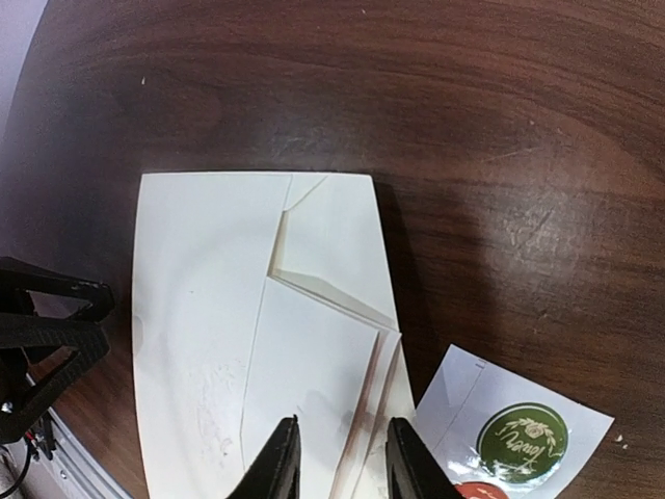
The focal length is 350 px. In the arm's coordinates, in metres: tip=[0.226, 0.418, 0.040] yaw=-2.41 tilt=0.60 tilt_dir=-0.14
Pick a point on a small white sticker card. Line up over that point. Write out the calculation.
Small white sticker card: at (509, 439)
Going straight down, the gripper lands at: (369, 407)
Error right in the image ≈ 0.049 m
Error up in the image ≈ -0.013 m
Image right, in the arm's axes = (cos(yaw), sin(yaw)) = (cos(-2.41), sin(-2.41)) = (-0.744, -0.668)
Image up, in the arm's axes = (-sin(yaw), cos(yaw)) = (0.668, -0.744)
Move = error right · image right + error up · image up = 0.049 · (-0.744, -0.668) + (-0.013) · (0.668, -0.744) = (-0.045, -0.023) m
Goal = tip + move = (0.226, 0.418) + (-0.045, -0.023) = (0.181, 0.395) m
Distance to move = √((-0.045)² + (-0.023)²) = 0.051 m
Already lined up (within 0.02 m)? 0.051 ≥ 0.02, so no
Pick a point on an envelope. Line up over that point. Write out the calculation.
Envelope: at (264, 322)
Going straight down, the gripper lands at: (369, 407)
Error right in the image ≈ -0.042 m
Error up in the image ≈ 0.027 m
Image right, in the arm's axes = (cos(yaw), sin(yaw)) = (cos(-2.41), sin(-2.41)) = (-0.744, -0.668)
Image up, in the arm's axes = (-sin(yaw), cos(yaw)) = (0.668, -0.744)
Move = error right · image right + error up · image up = -0.042 · (-0.744, -0.668) + 0.027 · (0.668, -0.744) = (0.049, 0.008) m
Goal = tip + move = (0.226, 0.418) + (0.049, 0.008) = (0.275, 0.426) m
Distance to move = √(0.049² + 0.008²) = 0.050 m
Already lined up (within 0.02 m)? 0.050 ≥ 0.02, so no
